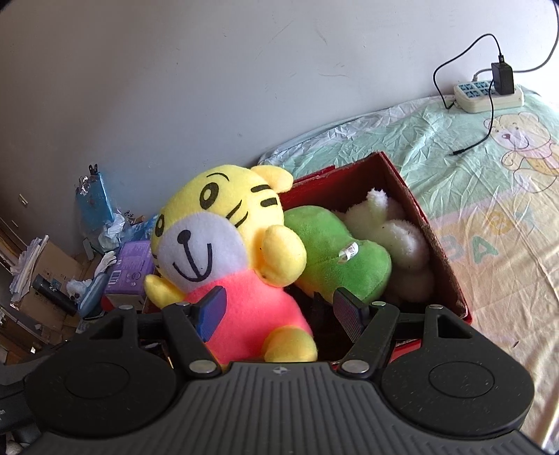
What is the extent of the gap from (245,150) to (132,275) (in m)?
0.42

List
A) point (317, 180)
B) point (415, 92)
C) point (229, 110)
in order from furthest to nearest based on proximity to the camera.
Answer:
point (229, 110)
point (415, 92)
point (317, 180)

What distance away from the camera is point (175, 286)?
0.649ft

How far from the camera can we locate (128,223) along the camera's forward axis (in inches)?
33.16

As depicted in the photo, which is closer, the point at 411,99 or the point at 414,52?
the point at 414,52

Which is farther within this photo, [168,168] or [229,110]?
[168,168]

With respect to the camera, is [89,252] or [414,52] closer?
[414,52]

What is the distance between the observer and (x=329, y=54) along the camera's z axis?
0.47 meters

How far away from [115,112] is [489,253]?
901 millimetres

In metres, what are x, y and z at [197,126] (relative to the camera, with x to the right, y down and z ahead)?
(-0.222, -0.264, 0.630)

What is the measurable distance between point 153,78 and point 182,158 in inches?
10.02

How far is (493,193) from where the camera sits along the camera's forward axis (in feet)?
0.89

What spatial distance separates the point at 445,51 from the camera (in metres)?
0.40

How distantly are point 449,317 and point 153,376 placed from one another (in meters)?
0.09

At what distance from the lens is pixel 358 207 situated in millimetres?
232

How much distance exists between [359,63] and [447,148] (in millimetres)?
269

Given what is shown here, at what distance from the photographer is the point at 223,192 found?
17.7 centimetres

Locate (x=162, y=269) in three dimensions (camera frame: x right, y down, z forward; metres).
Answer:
(-0.092, 0.034, 0.188)

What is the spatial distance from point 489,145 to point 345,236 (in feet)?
1.20

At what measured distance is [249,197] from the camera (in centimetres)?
17.6

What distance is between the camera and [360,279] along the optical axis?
15.9 cm

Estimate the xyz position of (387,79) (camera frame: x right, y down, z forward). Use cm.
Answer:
(23.8, -32.9, 48.2)

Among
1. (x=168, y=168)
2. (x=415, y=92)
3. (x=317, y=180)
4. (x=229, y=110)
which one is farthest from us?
(x=168, y=168)
